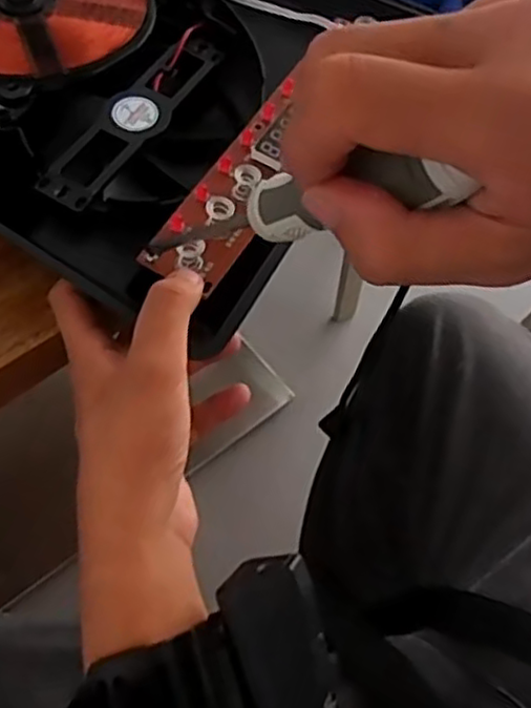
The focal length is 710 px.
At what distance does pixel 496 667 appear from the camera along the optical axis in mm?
448

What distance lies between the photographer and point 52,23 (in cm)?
39.0

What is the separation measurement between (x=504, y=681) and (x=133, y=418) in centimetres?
29.0

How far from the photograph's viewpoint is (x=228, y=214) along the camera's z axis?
1.083 ft

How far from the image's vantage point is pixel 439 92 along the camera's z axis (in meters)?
0.15

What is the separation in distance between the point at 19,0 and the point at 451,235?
339 millimetres

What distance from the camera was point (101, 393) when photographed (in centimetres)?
30.3

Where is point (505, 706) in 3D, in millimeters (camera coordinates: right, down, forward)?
(126, 187, 428)

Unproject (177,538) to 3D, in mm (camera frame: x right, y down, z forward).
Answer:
(-37, 74, 299)

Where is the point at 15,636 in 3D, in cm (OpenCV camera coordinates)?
(-16.7, 18.4, 48.1)

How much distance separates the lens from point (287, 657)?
10.77 inches

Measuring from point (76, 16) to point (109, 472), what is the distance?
0.28m

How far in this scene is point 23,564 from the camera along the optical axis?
99.1 cm

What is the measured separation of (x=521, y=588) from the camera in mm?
489

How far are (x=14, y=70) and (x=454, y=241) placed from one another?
0.28 metres

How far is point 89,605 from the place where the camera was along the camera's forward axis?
0.27 meters
